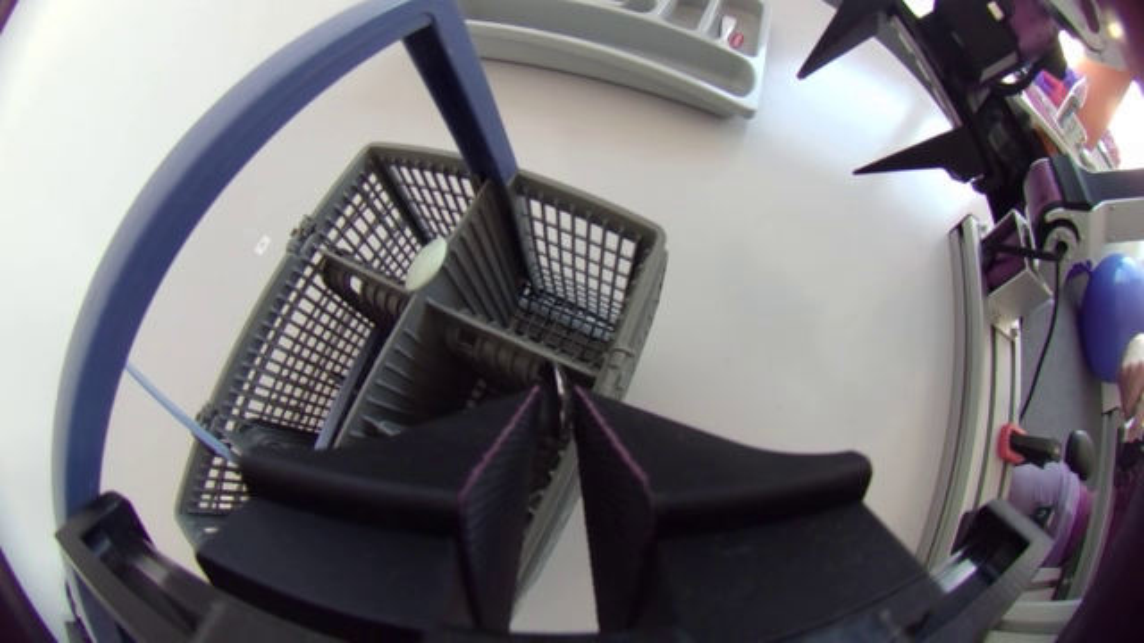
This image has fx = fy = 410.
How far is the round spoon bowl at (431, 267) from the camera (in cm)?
15.9
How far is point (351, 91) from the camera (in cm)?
38.8
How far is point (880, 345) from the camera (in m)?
0.231
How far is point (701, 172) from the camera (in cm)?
30.0
